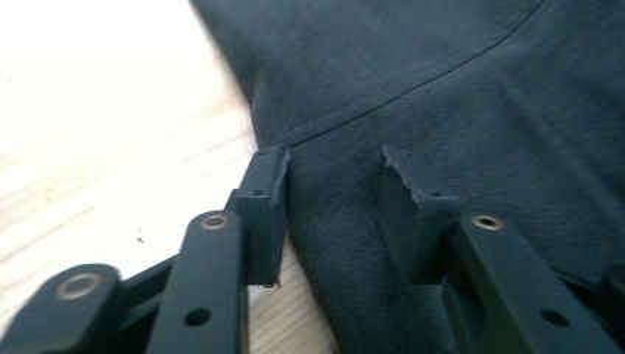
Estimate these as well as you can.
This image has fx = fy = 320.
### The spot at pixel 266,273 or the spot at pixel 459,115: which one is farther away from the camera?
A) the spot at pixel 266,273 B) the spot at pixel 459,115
B

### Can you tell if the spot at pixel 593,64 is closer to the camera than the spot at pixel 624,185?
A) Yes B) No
B

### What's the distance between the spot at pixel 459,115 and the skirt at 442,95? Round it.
1 centimetre

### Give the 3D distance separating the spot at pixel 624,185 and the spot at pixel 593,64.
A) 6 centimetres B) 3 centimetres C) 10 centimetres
A

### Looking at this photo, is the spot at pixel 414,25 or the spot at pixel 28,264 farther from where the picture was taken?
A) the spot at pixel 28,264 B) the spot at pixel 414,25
B

